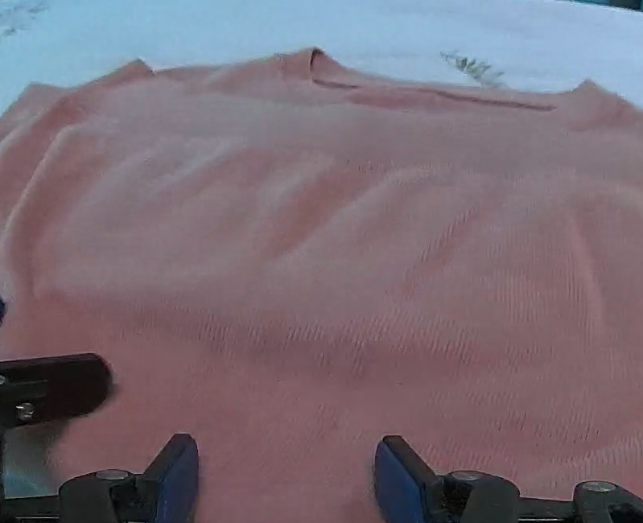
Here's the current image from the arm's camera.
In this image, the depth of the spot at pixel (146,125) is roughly 32.4 cm.
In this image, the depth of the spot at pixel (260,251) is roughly 22.3 cm.
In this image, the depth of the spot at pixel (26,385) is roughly 14.5 cm.
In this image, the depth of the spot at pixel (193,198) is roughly 25.4 cm.
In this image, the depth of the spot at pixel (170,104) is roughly 34.3 cm.
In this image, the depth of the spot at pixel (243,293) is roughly 20.8 cm.
